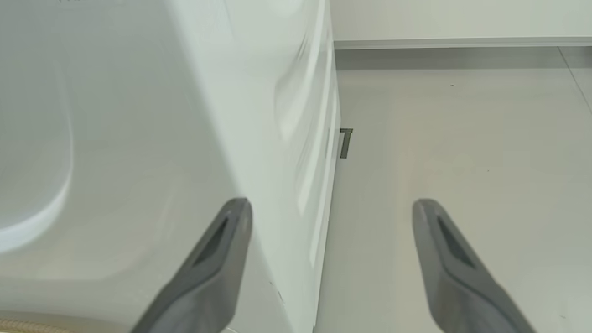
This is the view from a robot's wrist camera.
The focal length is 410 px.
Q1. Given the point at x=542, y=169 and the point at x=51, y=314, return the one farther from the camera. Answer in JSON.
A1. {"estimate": "point at x=542, y=169"}

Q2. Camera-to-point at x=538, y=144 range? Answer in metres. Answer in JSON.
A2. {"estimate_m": 0.692}

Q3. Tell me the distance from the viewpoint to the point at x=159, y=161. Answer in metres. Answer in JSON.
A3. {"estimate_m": 0.247}

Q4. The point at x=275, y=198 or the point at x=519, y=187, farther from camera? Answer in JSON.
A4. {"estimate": "point at x=519, y=187"}

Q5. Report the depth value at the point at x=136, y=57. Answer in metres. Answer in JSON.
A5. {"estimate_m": 0.202}

